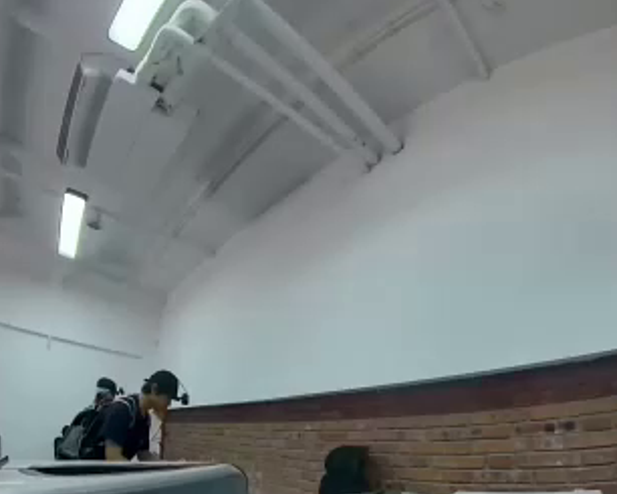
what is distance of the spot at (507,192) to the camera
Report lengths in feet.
3.8 ft

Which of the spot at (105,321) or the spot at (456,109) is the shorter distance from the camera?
The spot at (456,109)

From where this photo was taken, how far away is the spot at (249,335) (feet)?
7.5 ft

